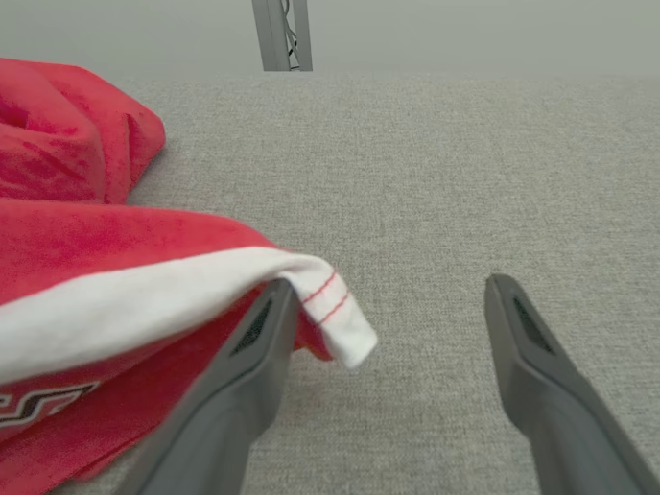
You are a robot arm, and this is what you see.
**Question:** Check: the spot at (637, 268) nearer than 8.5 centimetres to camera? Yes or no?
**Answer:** no

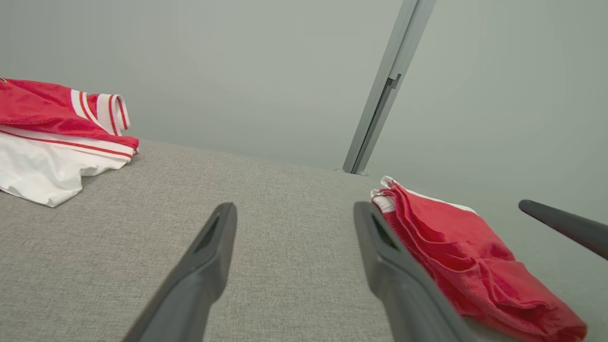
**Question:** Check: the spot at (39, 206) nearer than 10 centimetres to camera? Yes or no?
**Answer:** no

